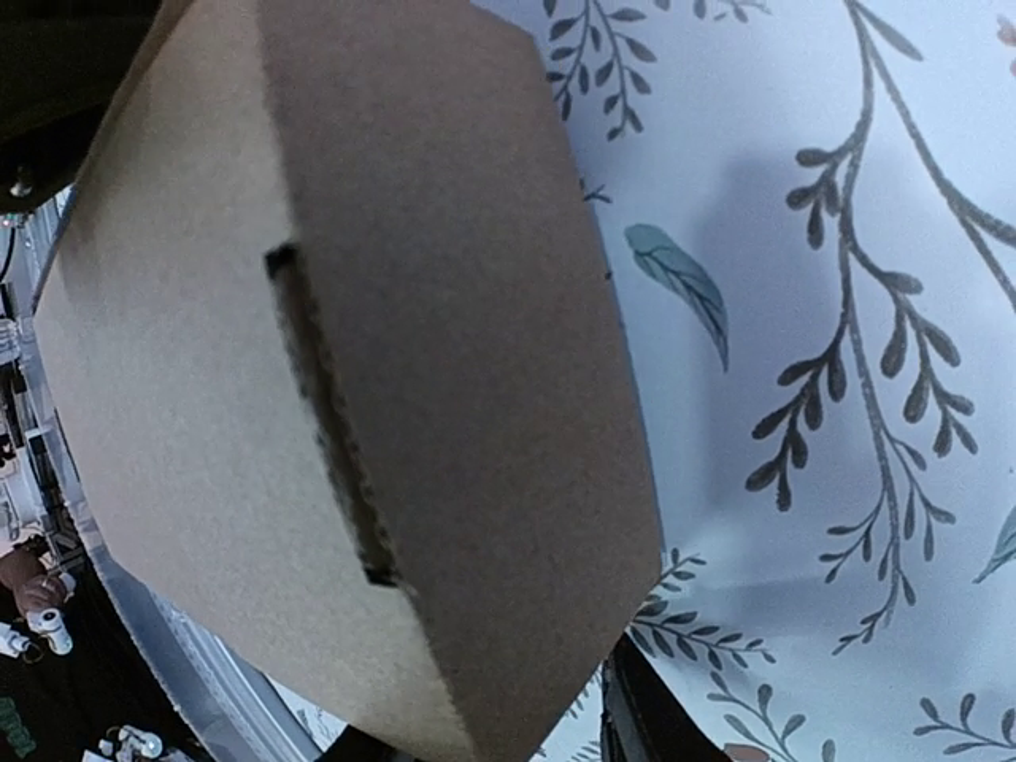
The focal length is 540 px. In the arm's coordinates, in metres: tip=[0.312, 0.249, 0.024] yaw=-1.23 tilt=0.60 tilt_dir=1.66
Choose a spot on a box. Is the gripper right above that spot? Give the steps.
Box: pixel (329, 324)
Where the gripper would land: (559, 610)
Error right in the picture ≈ 0.004 m
Error up in the picture ≈ 0.069 m
Picture right, in the arm's axes = (cos(yaw), sin(yaw)) = (cos(-1.23), sin(-1.23)) = (0.334, -0.942)
Picture up, in the arm's axes = (-sin(yaw), cos(yaw)) = (0.942, 0.334)
Move = error right · picture right + error up · picture up = 0.004 · (0.334, -0.942) + 0.069 · (0.942, 0.334) = (0.066, 0.019) m
New position = tip + move = (0.312, 0.249) + (0.066, 0.019) = (0.378, 0.268) m
Length of the move = √(0.066² + 0.019²) = 0.069 m
Lined up (within 0.02 m)? 0.069 ≥ 0.02, so no
